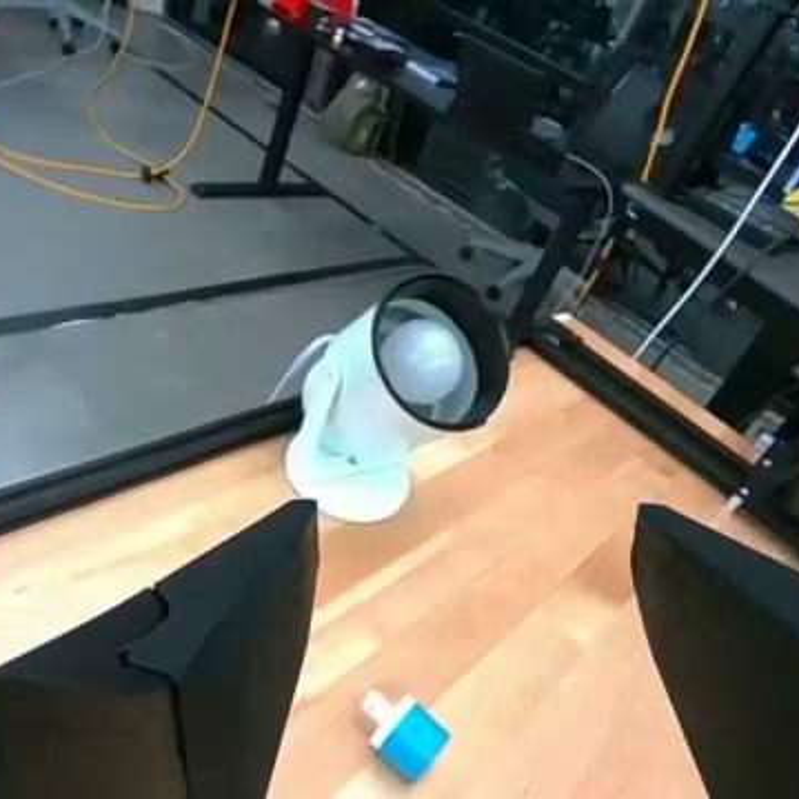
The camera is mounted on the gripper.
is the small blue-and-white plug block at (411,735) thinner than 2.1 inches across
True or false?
True

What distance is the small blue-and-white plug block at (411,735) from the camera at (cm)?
39.7 centimeters

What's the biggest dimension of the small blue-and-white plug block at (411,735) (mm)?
52 millimeters

